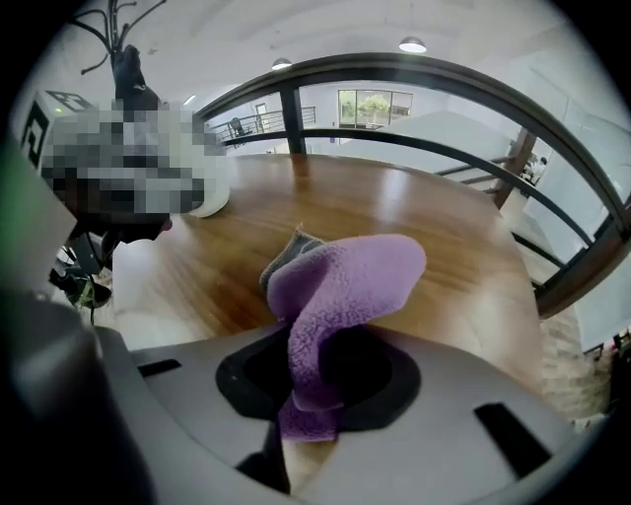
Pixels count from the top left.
- range to the point at 429,209: 20.7 cm
- farther one between the point at 444,316 and the point at 437,274: the point at 437,274
- camera depth of the point at 427,325: 10.5 cm
